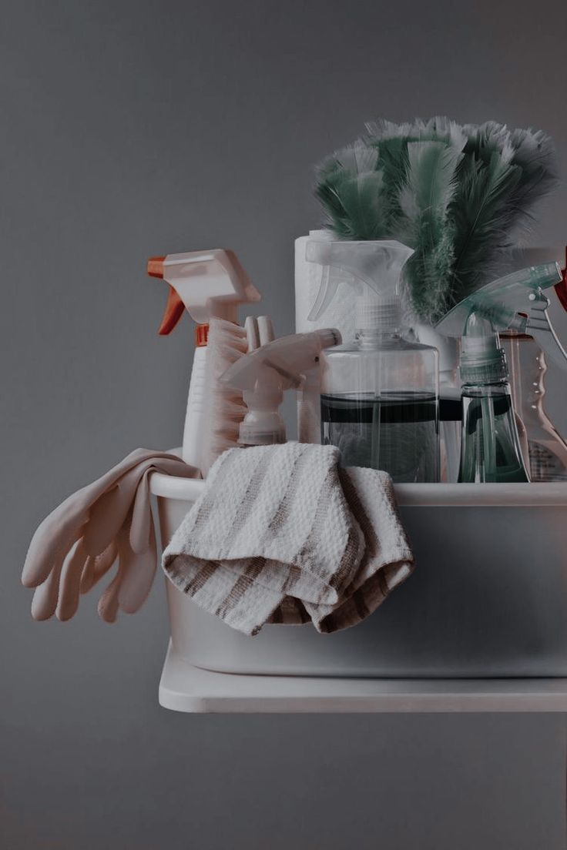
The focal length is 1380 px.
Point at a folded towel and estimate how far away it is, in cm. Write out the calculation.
Position in the image: (290, 540)
Opposite edges: (166, 548), (404, 537)
Apparent size = √((404 − 166)² + (548 − 537)²) = 238 px
Actual size ≈ 18.3 cm
Depth = focal length × actual size ÷ apparent size = 1380 × 18.3 ÷ 238 = 106.1 cm
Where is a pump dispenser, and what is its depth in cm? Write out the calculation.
Position in the image: (376, 367)
Opposite edges: (352, 242), (400, 481)
Apparent size = √((400 − 352)² + (481 − 242)²) = 244 px
Actual size ≈ 20.8 cm
Depth = focal length × actual size ÷ apparent size = 1380 × 20.8 ÷ 244 = 117.6 cm
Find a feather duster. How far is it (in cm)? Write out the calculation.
Position in the image: (440, 199)
Opposite edges: (320, 201), (551, 187)
Apparent size = √((551 − 320)² + (201 − 187)²) = 231 px
Actual size ≈ 21.1 cm
Depth = focal length × actual size ÷ apparent size = 1380 × 21.1 ÷ 231 = 126.1 cm
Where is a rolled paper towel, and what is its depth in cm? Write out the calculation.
Position in the image: (305, 326)
Opposite edges: (313, 441), (319, 230)
Apparent size = √((319 − 313)² + (441 − 230)²) = 211 px
Actual size ≈ 20.3 cm
Depth = focal length × actual size ÷ apparent size = 1380 × 20.3 ÷ 211 = 132.8 cm
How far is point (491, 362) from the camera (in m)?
1.157
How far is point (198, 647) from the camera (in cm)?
115.5
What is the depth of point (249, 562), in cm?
106.2
